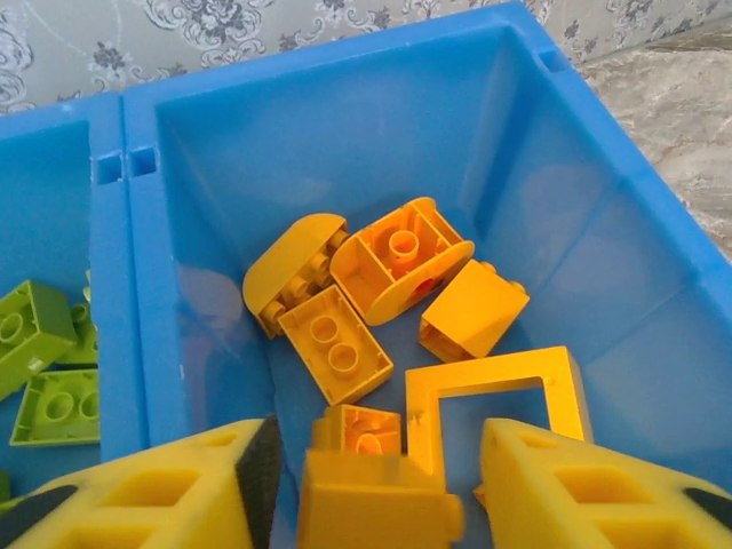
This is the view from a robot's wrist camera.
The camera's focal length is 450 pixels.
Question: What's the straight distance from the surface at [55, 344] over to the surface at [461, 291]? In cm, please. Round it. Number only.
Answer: 18

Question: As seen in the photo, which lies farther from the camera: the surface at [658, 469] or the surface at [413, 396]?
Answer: surface at [413, 396]

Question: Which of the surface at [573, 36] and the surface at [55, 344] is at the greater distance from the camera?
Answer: surface at [573, 36]

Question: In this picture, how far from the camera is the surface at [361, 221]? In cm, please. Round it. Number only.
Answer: 24

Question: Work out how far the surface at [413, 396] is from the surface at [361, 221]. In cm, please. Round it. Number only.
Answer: 10

